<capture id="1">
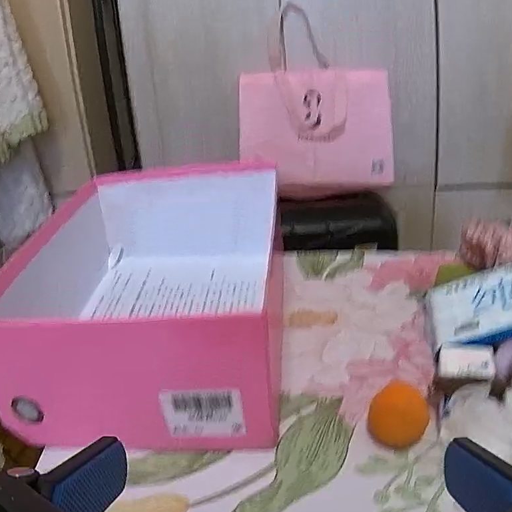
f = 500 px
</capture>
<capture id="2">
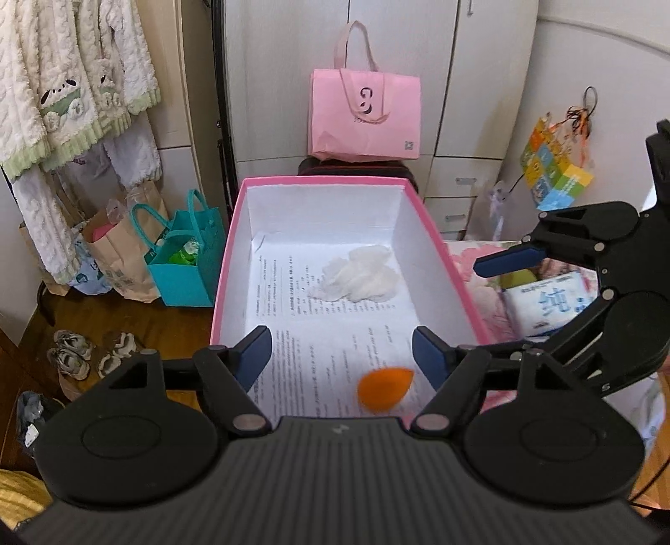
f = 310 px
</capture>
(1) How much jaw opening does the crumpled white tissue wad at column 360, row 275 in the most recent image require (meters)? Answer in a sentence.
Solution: In reality, the crumpled white tissue wad at column 360, row 275 in the most recent image is 0.099 metres wide.
